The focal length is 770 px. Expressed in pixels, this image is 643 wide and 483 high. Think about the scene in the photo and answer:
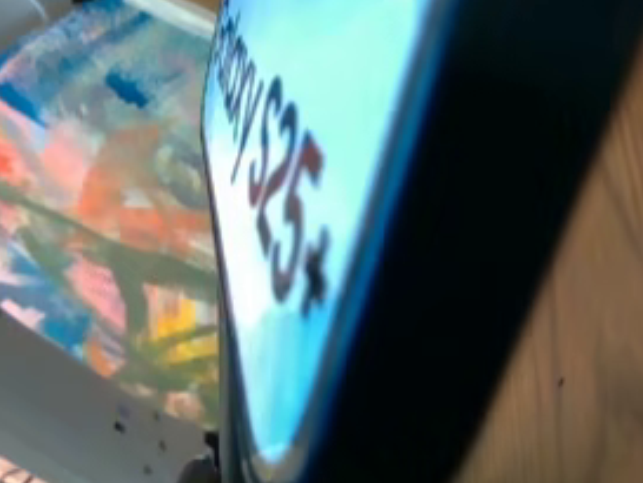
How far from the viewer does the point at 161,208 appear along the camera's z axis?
1.115 m

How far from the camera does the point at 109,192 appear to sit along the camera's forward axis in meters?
1.097

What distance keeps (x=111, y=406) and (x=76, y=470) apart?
3.7 cm

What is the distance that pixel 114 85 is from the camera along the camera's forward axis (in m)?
0.949

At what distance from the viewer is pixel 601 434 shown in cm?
41.2

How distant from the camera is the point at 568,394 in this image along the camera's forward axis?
17.48 inches

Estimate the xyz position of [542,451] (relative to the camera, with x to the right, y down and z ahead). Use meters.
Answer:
(0.121, 0.116, 0.444)

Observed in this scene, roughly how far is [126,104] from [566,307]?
67.2 cm

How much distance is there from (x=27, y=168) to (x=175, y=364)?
1.689 feet

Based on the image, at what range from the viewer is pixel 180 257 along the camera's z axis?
3.921 ft

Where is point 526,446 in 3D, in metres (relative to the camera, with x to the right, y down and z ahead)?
(0.115, 0.117, 0.457)

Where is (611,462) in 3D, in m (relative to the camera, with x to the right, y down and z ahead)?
(0.142, 0.110, 0.401)

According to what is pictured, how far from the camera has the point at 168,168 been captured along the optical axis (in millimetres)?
1051

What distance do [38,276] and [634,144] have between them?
103.7 cm

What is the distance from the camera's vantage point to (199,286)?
124.1 cm

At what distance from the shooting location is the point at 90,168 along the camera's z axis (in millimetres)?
1061
